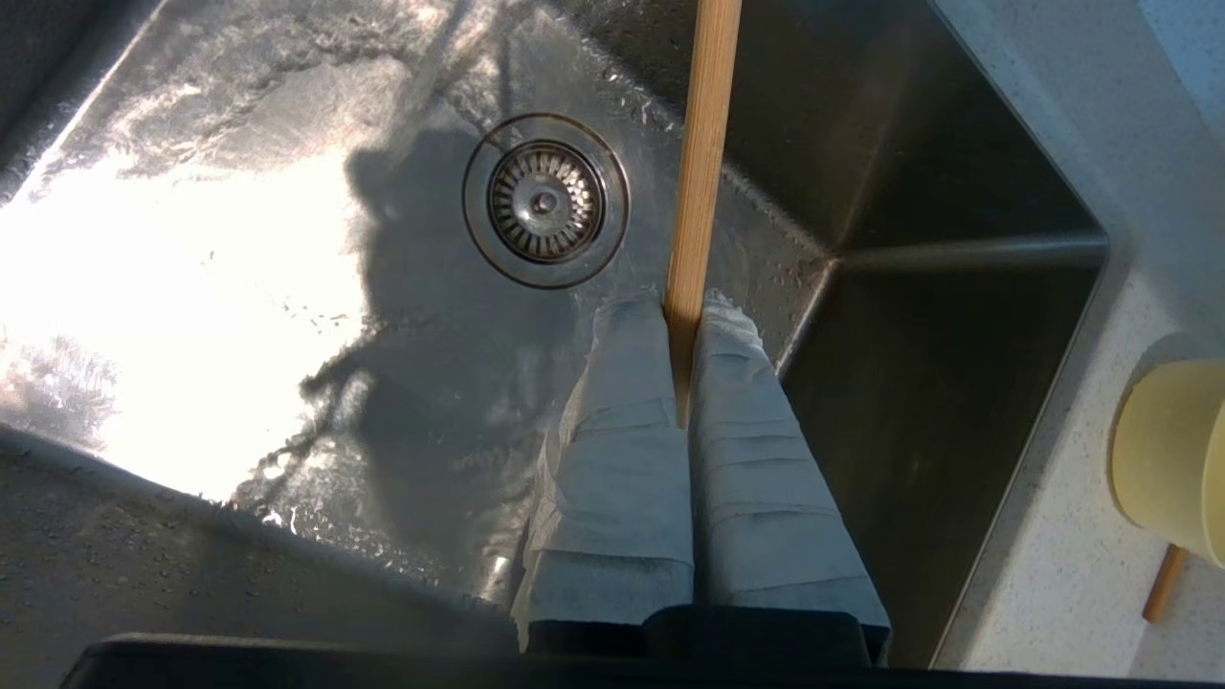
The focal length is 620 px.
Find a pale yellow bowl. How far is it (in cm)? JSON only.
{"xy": [1171, 450], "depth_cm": 31.8}
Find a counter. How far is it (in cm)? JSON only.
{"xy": [1061, 564], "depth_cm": 33.9}
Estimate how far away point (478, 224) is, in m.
0.402
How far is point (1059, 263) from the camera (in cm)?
36.4
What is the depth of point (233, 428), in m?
0.350
